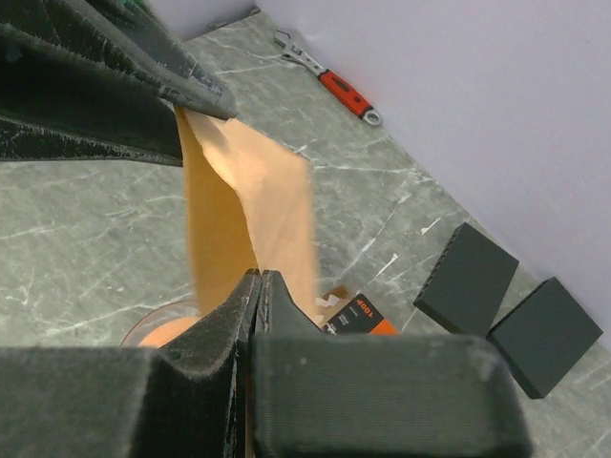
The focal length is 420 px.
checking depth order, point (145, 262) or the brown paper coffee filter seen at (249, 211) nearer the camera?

The brown paper coffee filter seen at (249, 211), it seems.

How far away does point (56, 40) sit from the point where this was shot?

I'd say 0.099 m.

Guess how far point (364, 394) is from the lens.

It's about 0.032 m away.

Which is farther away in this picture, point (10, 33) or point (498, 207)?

I'd go with point (498, 207).

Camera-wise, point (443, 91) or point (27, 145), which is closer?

Looks like point (27, 145).

